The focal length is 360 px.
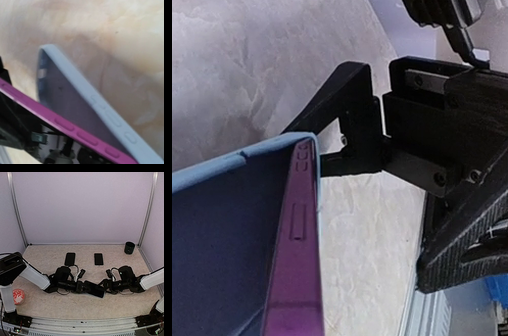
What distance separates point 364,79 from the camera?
19.3cm

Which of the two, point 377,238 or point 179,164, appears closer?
point 179,164

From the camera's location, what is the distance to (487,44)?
0.15 m

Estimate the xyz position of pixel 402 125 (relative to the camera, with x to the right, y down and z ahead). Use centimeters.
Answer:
(3.5, -2.4, 20.1)

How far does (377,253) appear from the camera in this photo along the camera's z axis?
27.8 cm

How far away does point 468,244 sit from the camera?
10.4cm

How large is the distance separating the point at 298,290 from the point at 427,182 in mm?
142

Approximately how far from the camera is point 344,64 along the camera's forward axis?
0.20m

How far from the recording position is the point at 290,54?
244mm

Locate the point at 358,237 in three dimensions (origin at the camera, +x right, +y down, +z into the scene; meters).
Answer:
(0.014, 0.050, 0.256)

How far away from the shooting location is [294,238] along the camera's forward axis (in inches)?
3.03

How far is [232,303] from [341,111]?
11.1 cm

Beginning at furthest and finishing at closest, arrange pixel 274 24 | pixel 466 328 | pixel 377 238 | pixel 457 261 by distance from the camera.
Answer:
1. pixel 466 328
2. pixel 377 238
3. pixel 274 24
4. pixel 457 261

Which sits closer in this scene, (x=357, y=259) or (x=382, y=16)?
(x=357, y=259)

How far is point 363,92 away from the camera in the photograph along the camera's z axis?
0.20 m

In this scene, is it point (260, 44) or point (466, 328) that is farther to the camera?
point (466, 328)

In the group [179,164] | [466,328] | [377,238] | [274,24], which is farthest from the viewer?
[466,328]

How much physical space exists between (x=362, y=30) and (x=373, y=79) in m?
0.07

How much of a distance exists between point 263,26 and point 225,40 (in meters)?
0.05

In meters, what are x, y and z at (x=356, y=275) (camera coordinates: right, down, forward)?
(0.012, 0.073, 0.241)

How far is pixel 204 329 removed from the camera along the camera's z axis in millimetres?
113

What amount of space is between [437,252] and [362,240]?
16.4 cm
